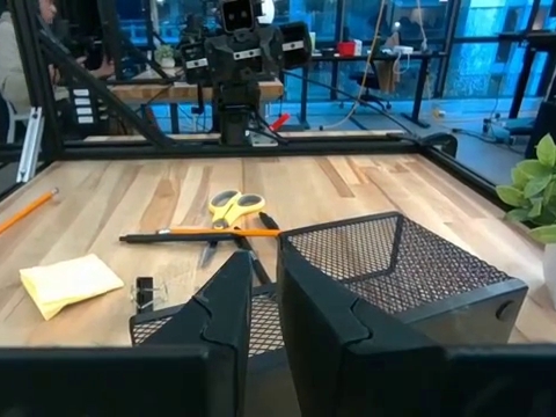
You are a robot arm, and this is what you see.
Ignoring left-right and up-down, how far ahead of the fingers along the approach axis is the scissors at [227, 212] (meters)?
0.349 m.

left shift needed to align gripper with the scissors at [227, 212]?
Yes.

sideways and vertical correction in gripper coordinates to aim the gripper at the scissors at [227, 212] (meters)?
Left 0.020 m, then down 0.117 m.

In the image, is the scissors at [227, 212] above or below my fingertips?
Above.

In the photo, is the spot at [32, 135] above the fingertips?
Yes.

